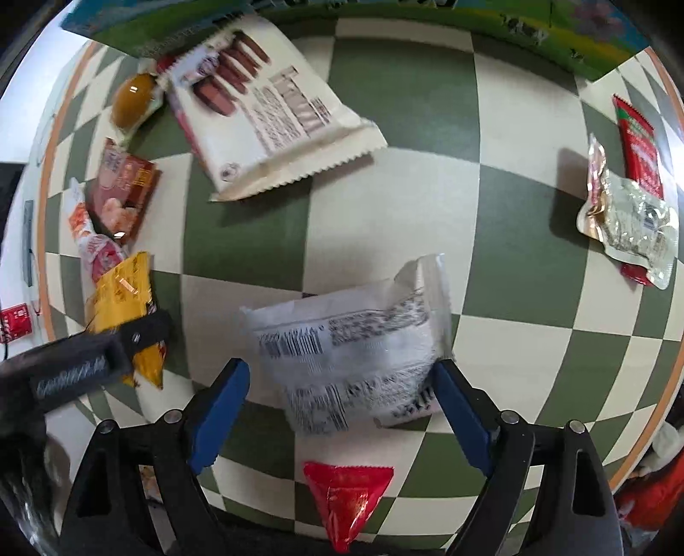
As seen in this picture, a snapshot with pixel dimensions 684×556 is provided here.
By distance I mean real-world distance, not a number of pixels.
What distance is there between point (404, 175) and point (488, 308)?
0.245 ft

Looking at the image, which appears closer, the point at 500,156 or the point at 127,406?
the point at 500,156

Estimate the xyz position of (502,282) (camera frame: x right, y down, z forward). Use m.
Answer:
(0.079, -0.002, 0.110)

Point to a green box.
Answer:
[534, 25]

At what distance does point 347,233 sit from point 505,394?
125 mm

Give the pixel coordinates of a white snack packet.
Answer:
(354, 342)

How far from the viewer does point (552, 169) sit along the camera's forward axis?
0.308ft

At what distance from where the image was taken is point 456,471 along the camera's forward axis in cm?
13.9

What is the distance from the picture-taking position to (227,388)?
88 millimetres

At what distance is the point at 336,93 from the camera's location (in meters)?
0.106

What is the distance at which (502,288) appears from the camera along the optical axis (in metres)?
0.111

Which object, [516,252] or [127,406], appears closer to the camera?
[516,252]

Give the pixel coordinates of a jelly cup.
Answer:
(132, 99)

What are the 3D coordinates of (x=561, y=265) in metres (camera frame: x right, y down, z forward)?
(0.117, -0.011, 0.102)

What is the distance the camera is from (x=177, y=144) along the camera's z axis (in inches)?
5.08

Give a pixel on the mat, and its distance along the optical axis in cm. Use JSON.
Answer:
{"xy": [384, 192], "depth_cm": 11.2}

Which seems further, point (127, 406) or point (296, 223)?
point (127, 406)

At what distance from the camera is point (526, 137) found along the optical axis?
93 mm

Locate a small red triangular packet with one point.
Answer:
[346,501]

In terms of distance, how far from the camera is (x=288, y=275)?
0.128 metres

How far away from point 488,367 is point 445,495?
123 millimetres

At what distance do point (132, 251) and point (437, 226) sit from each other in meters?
0.196

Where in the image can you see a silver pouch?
(629,223)
